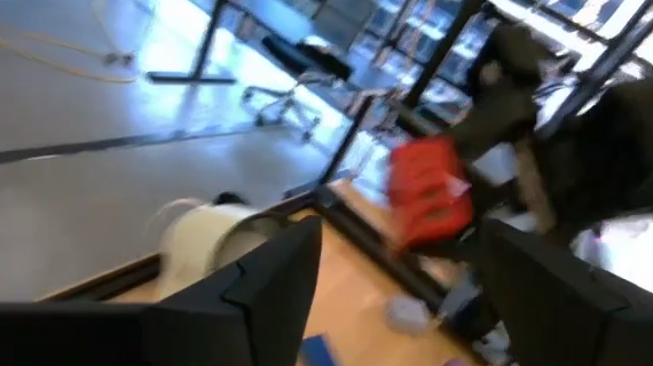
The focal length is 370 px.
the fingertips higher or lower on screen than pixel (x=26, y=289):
higher
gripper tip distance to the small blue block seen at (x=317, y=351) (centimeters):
40.4
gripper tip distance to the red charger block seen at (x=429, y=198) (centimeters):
6.8
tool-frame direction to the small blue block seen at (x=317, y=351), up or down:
down
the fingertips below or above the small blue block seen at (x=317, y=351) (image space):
above
